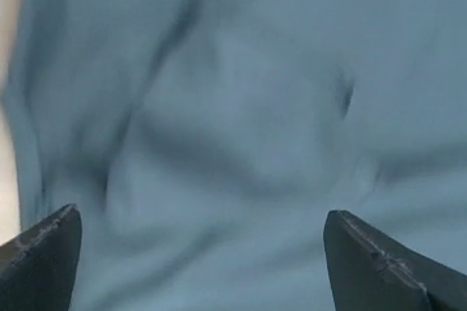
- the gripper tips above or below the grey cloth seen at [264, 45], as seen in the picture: Below.
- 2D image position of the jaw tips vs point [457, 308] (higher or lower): Higher.
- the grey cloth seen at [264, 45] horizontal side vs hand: Right.
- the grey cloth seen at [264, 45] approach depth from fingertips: 15.7 centimeters.
